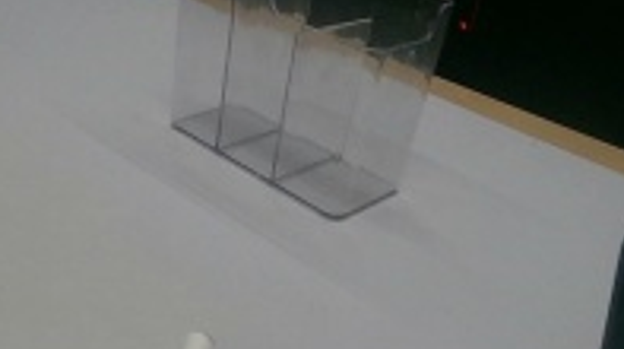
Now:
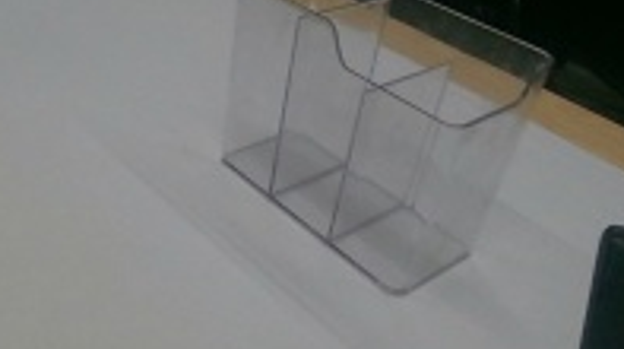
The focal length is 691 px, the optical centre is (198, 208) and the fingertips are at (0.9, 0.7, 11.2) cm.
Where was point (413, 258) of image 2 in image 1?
[347, 193]
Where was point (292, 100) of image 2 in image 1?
[231, 80]
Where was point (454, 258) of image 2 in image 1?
[383, 193]
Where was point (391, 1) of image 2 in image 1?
out of view
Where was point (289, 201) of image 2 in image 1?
[235, 153]
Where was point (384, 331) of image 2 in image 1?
[327, 247]
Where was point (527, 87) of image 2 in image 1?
[433, 30]
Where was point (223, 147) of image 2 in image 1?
[171, 116]
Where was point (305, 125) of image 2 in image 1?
[244, 99]
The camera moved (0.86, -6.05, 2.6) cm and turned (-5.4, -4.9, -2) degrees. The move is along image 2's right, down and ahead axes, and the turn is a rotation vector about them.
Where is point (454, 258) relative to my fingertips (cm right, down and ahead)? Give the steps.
Same point in image 1: (383, 193)
Lens distortion: small
Corrected for the turn = (383, 193) rotated by (5.4, 4.9, 2) degrees = (451, 134)
Disparity in y = 134 − 258 = -124 px
Pixels from centre = 134 − 208 = -74 px
Depth = (focal length × move down − pixels from centre × move ahead) / disparity = (691 × (-6.05) − (-74) × 2.6) / (-124) = (-4180.55 − (-192.4)) / (-124) = -3988.15 / (-124) = 32.2 cm
Right of the camera = (x − centre x) × depth / focal length = (454 − 198) × 32.2 / 691 = 11.9 cm
Down from the camera = (y − centre y) × depth / focal length = (258 − 208) × 32.2 / 691 = 2.3 cm
From the fingertips = (right, down, depth) − fingertips = (11.9, 2.3, 32.2) − (0.9, 0.7, 11.2) = (11.0, 1.6, 21.0) cm
Would the fingertips close on that exact spot? no
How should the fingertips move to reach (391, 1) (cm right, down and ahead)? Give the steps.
Same point in image 1: out of view, so can't triangulate
Depth by eye ≈ 32.3 cm
Right of the camera = (x − centre x) × depth / focal length = (391 − 198) × 32.3 / 691 = 9.0 cm
Down from the camera = (y − centre y) × depth / focal length = (1 − 208) × 32.3 / 691 = -9.7 cm
From the fingertips = (right, down, depth) − fingertips = (9.0, -9.7, 32.3) − (0.9, 0.7, 11.2) = (8.1, -10.4, 21.1) cm
Would the fingertips close on that exact spot? no
